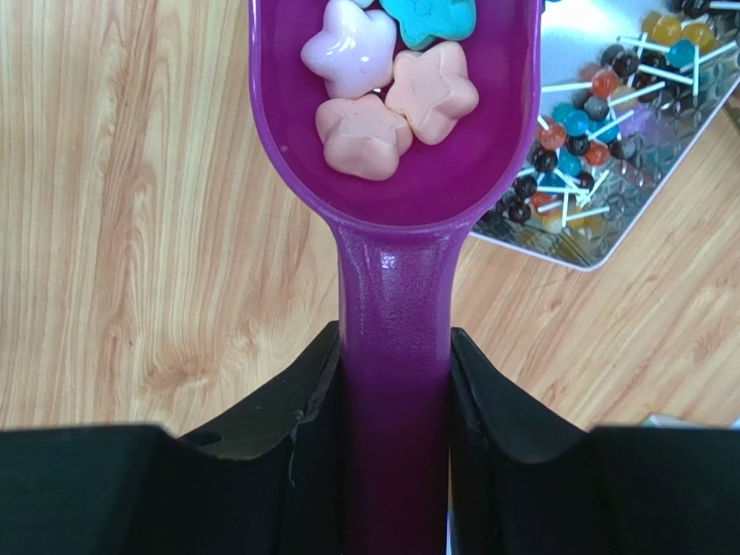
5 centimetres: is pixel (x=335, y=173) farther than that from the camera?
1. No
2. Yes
2
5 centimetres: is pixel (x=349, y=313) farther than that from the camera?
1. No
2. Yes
2
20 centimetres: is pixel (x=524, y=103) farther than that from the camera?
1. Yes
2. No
2
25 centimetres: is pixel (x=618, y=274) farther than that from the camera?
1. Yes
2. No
1
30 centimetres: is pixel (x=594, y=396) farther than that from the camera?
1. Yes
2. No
1
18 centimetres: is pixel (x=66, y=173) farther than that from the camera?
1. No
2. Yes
2
